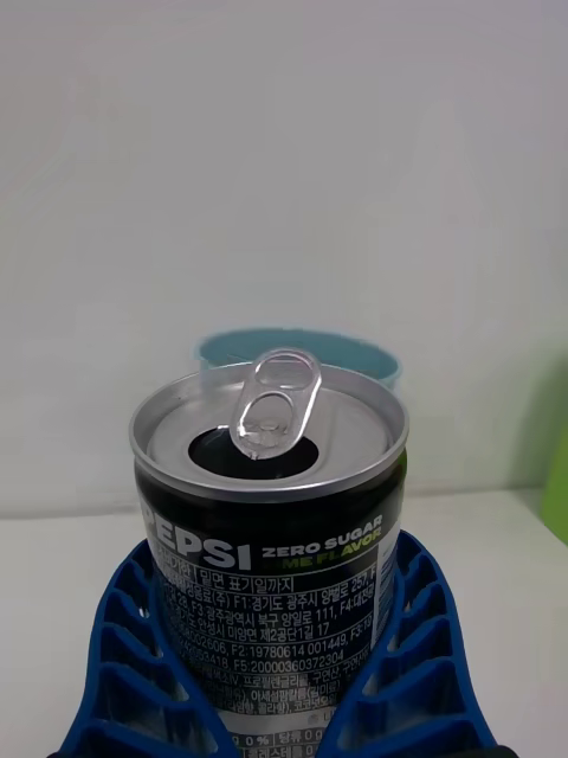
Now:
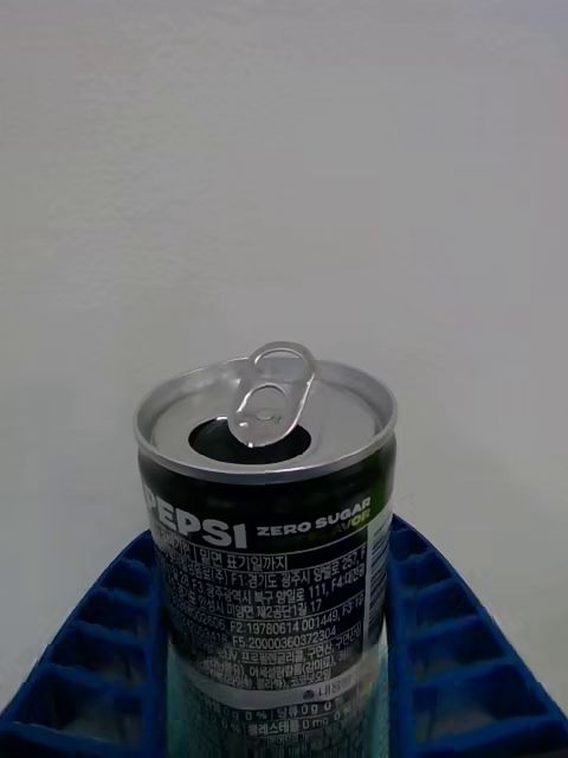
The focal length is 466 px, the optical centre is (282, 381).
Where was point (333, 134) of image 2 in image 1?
[331, 101]
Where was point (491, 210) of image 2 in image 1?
[400, 139]
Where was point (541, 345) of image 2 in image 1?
[429, 210]
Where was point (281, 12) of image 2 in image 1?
[312, 52]
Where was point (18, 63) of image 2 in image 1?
[212, 67]
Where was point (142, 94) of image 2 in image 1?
[257, 81]
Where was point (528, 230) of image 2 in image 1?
[418, 150]
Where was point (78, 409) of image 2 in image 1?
[213, 222]
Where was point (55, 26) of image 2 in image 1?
[228, 54]
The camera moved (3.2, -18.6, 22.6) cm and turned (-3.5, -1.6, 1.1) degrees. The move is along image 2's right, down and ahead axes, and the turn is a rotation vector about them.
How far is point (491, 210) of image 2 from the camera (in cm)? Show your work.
Same point in image 1: (400, 139)
Lens distortion: small
Without the rotation = (400, 139) rotated by (3.5, 1.6, -1.1) degrees = (413, 97)
Shift in y = 97 - 210 = -113 px
Pixels from centre = 97 - 381 = -284 px
Depth = (focal length * move down - pixels from centre * move ahead) / shift = (466 * (-18.6) - (-284) * 22.6) / (-113) = (-8667.6 - (-6418.4)) / (-113) = -2249.2 / (-113) = 19.9 cm
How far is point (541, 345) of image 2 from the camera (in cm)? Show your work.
Same point in image 1: (429, 210)
Lens distortion: small
Without the rotation = (429, 210) rotated by (3.5, 1.6, -1.1) degrees = (444, 172)
Shift in y = 172 - 345 = -173 px
Pixels from centre = 172 - 381 = -209 px
Depth = (focal length * move down - pixels from centre * move ahead) / shift = (466 * (-18.6) - (-209) * 22.6) / (-173) = (-8667.6 - (-4723.4)) / (-173) = -3944.2 / (-173) = 22.8 cm
